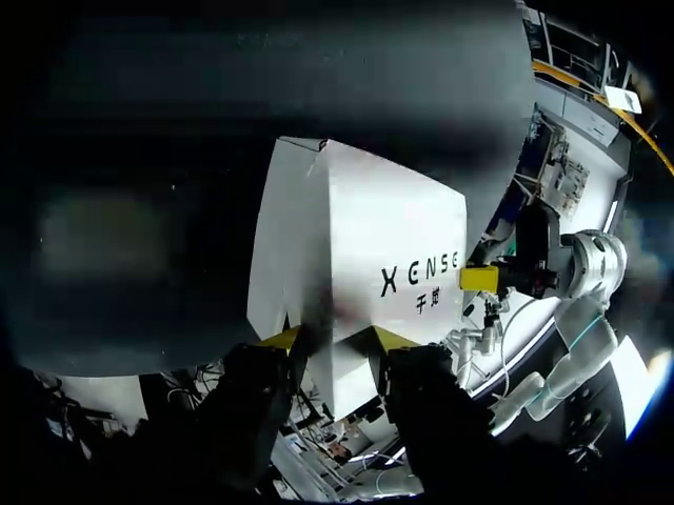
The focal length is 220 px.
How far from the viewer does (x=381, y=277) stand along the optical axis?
10.3 cm

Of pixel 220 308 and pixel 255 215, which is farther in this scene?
pixel 220 308

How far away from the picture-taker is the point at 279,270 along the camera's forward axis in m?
0.109

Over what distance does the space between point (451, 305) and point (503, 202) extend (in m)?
4.350

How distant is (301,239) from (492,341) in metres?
1.506

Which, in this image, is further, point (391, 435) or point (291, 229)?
point (391, 435)

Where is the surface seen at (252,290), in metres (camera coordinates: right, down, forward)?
(-0.061, 0.031, 0.148)

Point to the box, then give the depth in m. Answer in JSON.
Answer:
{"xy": [357, 233], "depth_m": 0.089}

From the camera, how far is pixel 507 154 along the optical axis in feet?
1.216

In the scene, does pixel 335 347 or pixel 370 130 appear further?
pixel 370 130

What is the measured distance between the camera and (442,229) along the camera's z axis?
156mm

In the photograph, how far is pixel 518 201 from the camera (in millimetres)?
3026

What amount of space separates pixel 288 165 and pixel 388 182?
0.153 feet

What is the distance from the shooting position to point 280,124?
103 millimetres

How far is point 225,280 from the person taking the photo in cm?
13.9

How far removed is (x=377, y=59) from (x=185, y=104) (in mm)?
118

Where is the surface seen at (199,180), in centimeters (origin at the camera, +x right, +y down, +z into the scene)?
(-7.1, -3.4, 9.4)

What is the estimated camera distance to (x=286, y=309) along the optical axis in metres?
0.111
